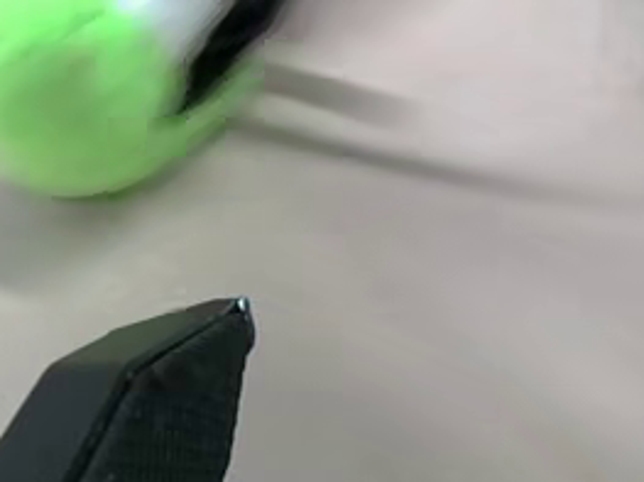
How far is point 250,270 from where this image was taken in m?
0.222

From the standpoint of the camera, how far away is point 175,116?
233 mm

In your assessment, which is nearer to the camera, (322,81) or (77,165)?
(77,165)

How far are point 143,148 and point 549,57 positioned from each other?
120mm

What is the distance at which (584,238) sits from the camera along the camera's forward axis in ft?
0.726

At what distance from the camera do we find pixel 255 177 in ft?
0.804

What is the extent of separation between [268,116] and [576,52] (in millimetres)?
91

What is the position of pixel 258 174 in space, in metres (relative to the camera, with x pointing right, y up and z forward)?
(-0.015, 0.016, 0.246)

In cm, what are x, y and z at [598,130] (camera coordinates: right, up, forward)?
(7.3, 3.0, 25.0)

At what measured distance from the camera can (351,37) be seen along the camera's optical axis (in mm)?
287

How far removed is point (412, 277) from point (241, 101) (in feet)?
0.260

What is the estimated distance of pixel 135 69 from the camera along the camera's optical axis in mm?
215

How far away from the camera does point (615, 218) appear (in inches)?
8.88

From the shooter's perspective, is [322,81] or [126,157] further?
[322,81]

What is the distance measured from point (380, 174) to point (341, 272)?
3.4 centimetres

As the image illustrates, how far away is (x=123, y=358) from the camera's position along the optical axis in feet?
0.267

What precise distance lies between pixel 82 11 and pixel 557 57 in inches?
5.24

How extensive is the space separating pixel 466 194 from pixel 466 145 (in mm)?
19

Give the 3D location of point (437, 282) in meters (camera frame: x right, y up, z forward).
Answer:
(0.026, -0.009, 0.215)

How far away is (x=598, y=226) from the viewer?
22.4cm
